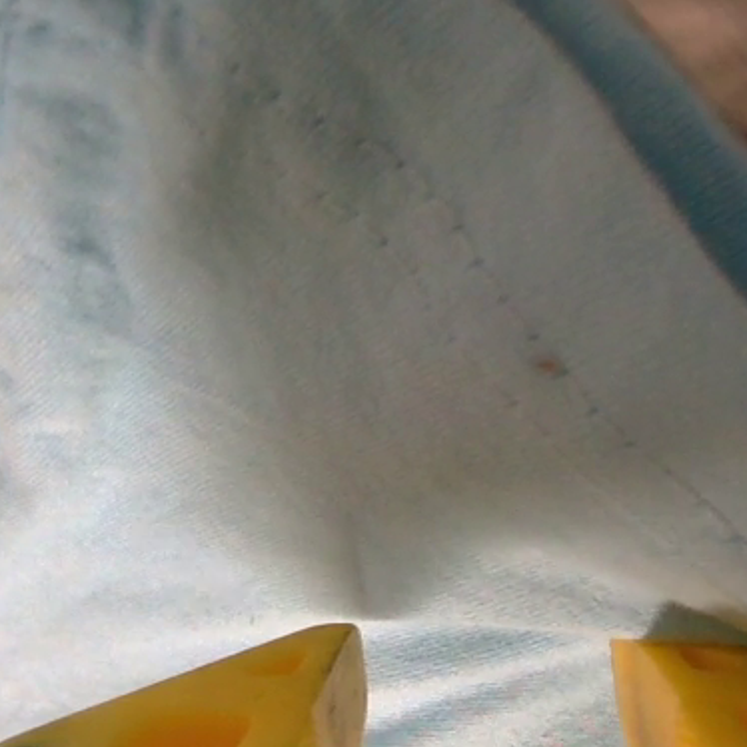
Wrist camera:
Prompt: Determine how far the end effector tips are from the pale blue cloth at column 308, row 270.
A) 1.2 cm B) 5.1 cm C) 10.6 cm D) 2.4 cm
Response: B

